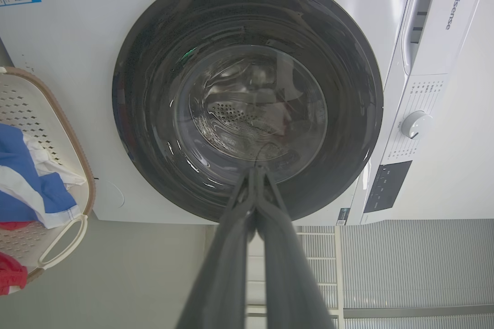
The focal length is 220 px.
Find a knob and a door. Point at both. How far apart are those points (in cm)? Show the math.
Knob: pixel (416, 124), depth ≈ 44.0 cm
Door: pixel (148, 151), depth ≈ 44.1 cm
Gap in the image plane ≈ 53.6 cm
Depth gap = 44.1 - 44.0 = 0.1 cm
Straight-line distance = sqrt(gap in the image plane^2 + depth gap^2) = sqrt(53.6^2 + 0.1^2) = 53.6 cm
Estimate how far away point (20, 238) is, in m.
0.38
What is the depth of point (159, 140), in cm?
43.8
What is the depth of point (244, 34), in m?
0.36
